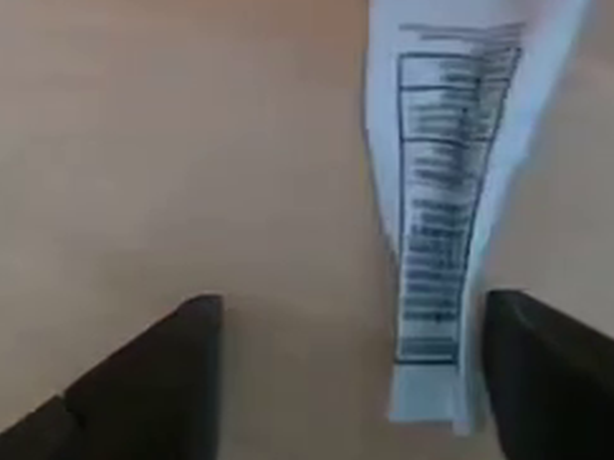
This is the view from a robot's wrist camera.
Question: Give the depth of the surface at 132,443 relative to the camera.
Answer: The image puts the surface at 132,443 at a depth of 66 mm.

Question: Give the depth of the surface at 251,400 relative to the camera.
Answer: The image puts the surface at 251,400 at a depth of 111 mm.

Question: Give the depth of the surface at 226,135 relative to the camera.
Answer: The image puts the surface at 226,135 at a depth of 112 mm.

Question: Give the depth of the surface at 162,157 relative to the camera.
Answer: The image puts the surface at 162,157 at a depth of 112 mm.

Question: Give the depth of the surface at 557,425 relative to the camera.
Answer: The image puts the surface at 557,425 at a depth of 86 mm.

Question: Give the depth of the surface at 312,79 relative to the camera.
Answer: The image puts the surface at 312,79 at a depth of 113 mm.

Question: Let me know the depth of the surface at 145,405.
Answer: Seen from the camera, the surface at 145,405 lies at a depth of 72 mm.

Question: dist the surface at 162,157 to the surface at 132,443?
Answer: The estimated distance from the surface at 132,443 to the surface at 162,157 is 54 mm.

